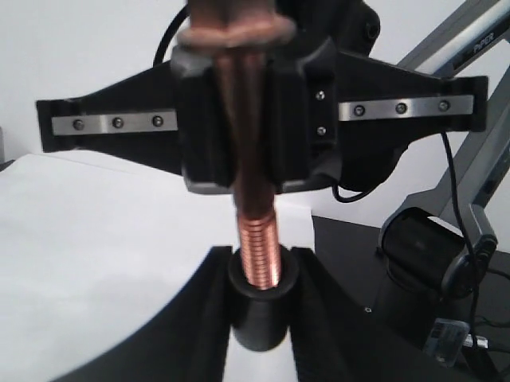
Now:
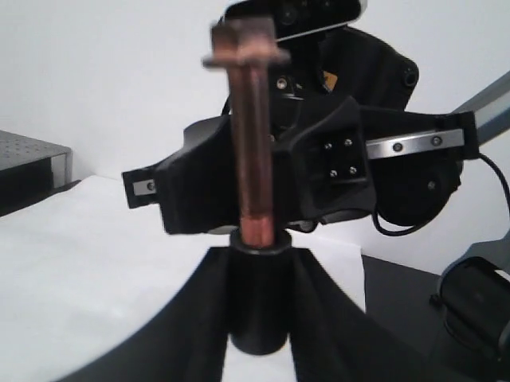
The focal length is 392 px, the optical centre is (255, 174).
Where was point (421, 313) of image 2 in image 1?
[372, 264]
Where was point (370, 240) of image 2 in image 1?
[322, 201]
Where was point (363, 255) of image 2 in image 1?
[314, 216]
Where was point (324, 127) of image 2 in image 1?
moved
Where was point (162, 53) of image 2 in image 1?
[93, 17]
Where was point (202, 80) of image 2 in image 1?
[141, 46]
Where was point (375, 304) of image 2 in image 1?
[327, 260]
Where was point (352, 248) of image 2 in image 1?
[303, 210]
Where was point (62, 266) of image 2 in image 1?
[2, 251]
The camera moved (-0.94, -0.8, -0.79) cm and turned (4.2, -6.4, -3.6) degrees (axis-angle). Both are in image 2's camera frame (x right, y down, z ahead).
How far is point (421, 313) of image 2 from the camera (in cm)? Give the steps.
Same point in image 1: (372, 264)
Lens distortion: small
Without the rotation = (372, 264) rotated by (-4.2, 6.4, 3.6) degrees = (417, 308)
Disparity in y = 308 - 313 = -5 px, too small to triangulate
Depth by eye ~ 62.2 cm
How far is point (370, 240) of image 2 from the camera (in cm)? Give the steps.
Same point in image 1: (322, 201)
Lens distortion: small
Without the rotation = (322, 201) rotated by (-4.2, 6.4, 3.6) degrees = (366, 237)
Disparity in x = 366 - 370 = -4 px, too small to triangulate
Depth by eye ~ 76.6 cm
